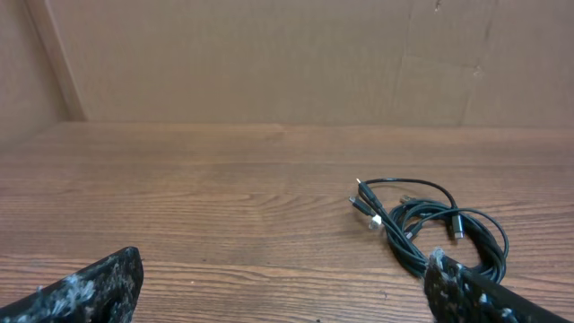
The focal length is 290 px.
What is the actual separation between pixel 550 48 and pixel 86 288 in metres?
0.729

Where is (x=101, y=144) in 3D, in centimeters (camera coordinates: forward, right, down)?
(54.2, -34.9, -3.4)

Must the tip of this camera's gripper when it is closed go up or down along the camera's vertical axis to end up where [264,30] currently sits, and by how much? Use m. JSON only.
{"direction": "up", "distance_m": 0.270}

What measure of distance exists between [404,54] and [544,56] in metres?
0.255

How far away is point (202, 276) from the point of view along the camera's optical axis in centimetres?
28.8

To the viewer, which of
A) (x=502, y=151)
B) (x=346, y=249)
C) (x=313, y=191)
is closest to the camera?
(x=346, y=249)

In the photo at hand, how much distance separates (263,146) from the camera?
52.3 centimetres

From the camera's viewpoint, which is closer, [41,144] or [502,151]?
[502,151]

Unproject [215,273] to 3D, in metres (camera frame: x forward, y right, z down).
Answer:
(0.291, -0.072, 0.111)

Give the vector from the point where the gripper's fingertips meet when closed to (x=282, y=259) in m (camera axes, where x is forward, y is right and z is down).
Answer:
(0.211, -0.005, 0.069)

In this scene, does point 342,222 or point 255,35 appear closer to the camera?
point 342,222

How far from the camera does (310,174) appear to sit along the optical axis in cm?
44.6

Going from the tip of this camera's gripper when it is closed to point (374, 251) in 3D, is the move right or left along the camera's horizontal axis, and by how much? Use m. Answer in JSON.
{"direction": "right", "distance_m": 0.094}

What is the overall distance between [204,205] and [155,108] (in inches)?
12.60

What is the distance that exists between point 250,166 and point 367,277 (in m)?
0.251

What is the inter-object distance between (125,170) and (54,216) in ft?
0.383

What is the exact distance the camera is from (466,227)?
32.6cm

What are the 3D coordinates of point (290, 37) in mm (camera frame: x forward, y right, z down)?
(526, 4, -226)

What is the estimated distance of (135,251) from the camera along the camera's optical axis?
0.303 feet

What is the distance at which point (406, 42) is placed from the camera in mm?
524

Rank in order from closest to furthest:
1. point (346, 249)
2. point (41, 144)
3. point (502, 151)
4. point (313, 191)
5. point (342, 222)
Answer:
point (346, 249) → point (342, 222) → point (313, 191) → point (502, 151) → point (41, 144)

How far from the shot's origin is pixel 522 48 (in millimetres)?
522

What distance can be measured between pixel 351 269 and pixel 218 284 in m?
0.132

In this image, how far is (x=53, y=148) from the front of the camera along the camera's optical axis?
53.0 cm

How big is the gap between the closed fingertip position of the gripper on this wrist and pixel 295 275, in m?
0.208

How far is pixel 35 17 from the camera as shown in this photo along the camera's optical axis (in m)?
0.521

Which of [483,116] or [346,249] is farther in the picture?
[483,116]
